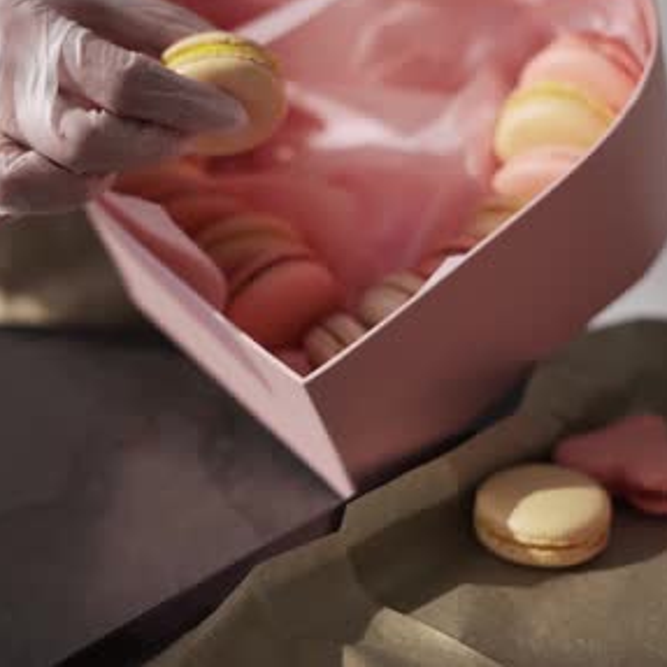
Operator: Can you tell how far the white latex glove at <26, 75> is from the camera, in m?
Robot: Estimated at 0.718 m.
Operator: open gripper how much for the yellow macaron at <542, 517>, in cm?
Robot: Around 4.8 cm, I'd say.
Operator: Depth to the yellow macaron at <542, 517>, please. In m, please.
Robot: Somewhere near 0.722 m.
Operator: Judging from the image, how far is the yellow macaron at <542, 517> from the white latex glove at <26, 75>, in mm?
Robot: Roughly 237 mm.
